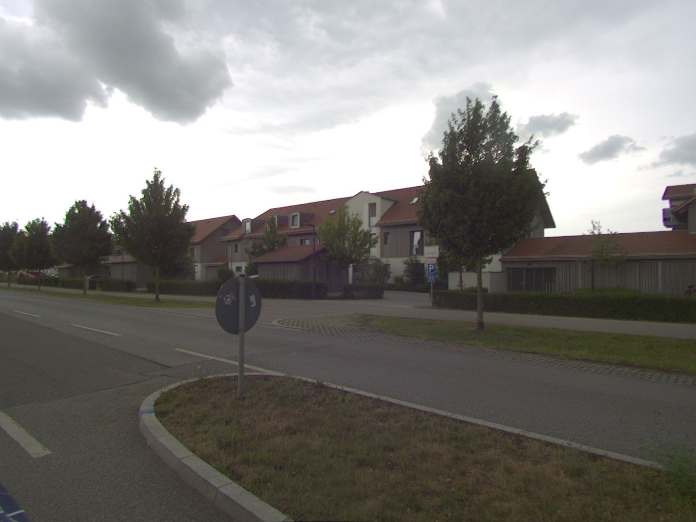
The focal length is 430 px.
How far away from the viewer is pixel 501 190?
11.1 meters

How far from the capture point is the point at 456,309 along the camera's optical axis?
19.3m

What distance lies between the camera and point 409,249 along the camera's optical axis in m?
39.1

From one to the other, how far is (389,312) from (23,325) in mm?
12660

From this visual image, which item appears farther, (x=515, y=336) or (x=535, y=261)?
(x=535, y=261)

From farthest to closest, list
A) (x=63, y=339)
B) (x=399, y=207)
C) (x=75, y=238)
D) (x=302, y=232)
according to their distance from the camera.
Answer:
(x=302, y=232)
(x=399, y=207)
(x=75, y=238)
(x=63, y=339)

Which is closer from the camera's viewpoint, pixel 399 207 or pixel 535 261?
pixel 535 261

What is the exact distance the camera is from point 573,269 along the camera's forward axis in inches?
1214

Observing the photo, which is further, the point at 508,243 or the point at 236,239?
the point at 236,239

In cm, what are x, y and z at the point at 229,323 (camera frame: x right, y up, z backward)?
(-358, -184, -1297)

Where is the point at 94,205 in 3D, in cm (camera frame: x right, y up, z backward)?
(-2007, 431, -3324)

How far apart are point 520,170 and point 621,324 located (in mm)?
5941

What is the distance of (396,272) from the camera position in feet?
131

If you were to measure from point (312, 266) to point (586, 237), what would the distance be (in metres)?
17.5

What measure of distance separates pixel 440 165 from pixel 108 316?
1204 cm

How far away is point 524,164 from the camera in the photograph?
11.9m

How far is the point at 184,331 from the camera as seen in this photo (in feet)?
35.0

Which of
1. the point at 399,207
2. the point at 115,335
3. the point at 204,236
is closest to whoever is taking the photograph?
the point at 115,335

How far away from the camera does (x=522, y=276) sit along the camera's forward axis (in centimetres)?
3336

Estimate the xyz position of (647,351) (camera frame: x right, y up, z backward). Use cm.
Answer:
(660, -193, -998)

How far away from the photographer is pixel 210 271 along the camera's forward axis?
59.5 metres

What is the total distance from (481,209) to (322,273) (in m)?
18.7

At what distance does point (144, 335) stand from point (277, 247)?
76.9 feet
